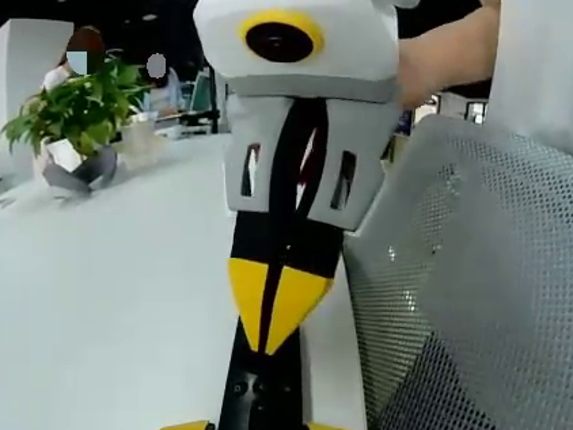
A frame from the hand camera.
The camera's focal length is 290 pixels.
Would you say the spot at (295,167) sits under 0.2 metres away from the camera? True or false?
True.
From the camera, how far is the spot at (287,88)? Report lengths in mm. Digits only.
121
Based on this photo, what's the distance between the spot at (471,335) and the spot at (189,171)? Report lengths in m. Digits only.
0.595
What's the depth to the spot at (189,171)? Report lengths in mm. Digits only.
602
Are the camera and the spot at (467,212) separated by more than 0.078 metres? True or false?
True.
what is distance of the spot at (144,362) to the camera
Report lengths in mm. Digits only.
136
